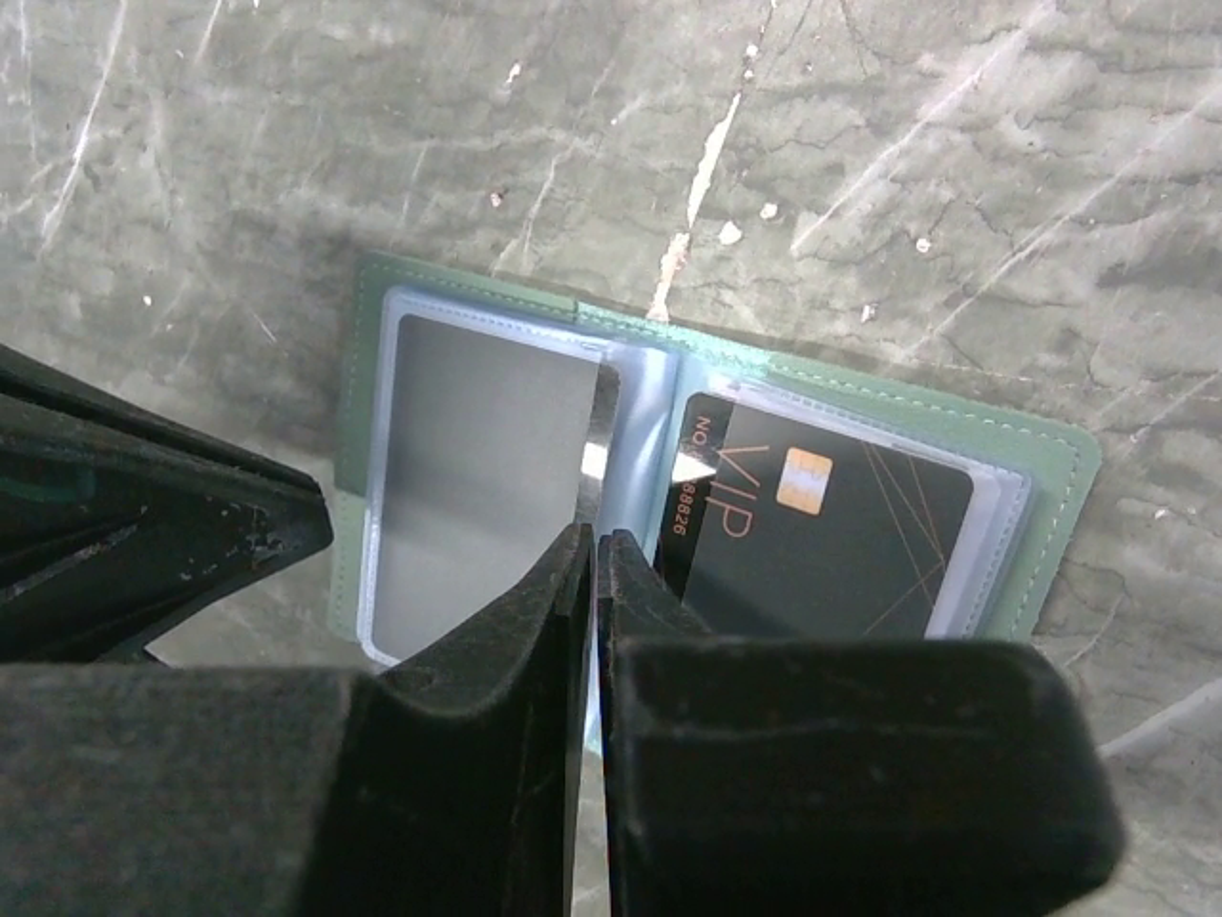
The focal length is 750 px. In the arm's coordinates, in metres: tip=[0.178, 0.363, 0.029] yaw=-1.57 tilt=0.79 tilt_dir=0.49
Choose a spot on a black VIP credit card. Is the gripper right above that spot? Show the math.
Black VIP credit card: at (804, 530)
Spot straight below the gripper: (631, 524)
Gap right in the image ≈ 0.036 m
Gap up in the image ≈ 0.002 m
Image right, in the arm's axes = (cos(yaw), sin(yaw)) = (cos(-1.57), sin(-1.57)) = (0.001, -1.000)
Image up, in the arm's axes = (-sin(yaw), cos(yaw)) = (1.000, 0.001)
Move = gap right × image right + gap up × image up = 0.036 × (0.001, -1.000) + 0.002 × (1.000, 0.001) = (0.002, -0.036) m
Goal = tip + move = (0.178, 0.363) + (0.002, -0.036) = (0.180, 0.327) m
Distance to move = √(0.002² + (-0.036)²) = 0.036 m
Lined up (within 0.02 m)? 0.036 ≥ 0.02, so no
